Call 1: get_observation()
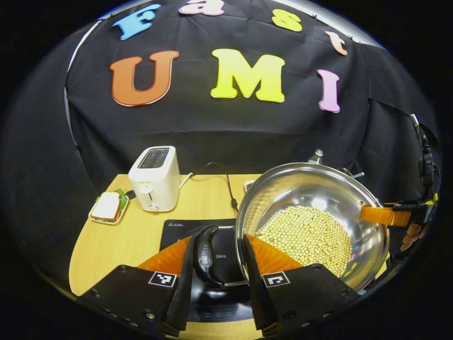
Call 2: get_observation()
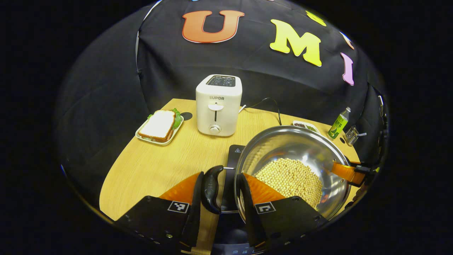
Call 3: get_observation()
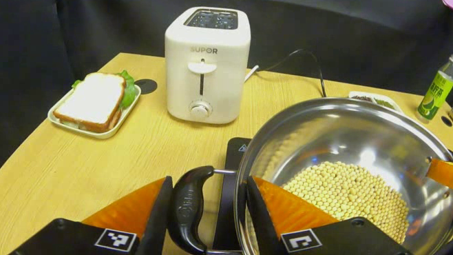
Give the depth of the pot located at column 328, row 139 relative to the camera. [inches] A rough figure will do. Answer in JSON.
{"answer_in": 9}

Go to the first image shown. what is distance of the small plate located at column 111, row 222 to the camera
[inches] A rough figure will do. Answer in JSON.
{"answer_in": 13}

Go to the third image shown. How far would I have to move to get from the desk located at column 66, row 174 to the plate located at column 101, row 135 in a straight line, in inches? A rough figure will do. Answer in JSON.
{"answer_in": 3}

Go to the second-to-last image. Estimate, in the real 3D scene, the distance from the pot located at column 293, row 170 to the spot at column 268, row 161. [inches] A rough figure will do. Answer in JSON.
{"answer_in": 3}

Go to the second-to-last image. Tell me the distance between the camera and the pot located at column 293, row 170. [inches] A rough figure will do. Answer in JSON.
{"answer_in": 8}

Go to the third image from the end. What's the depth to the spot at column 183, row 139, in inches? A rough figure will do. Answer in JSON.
{"answer_in": 26}

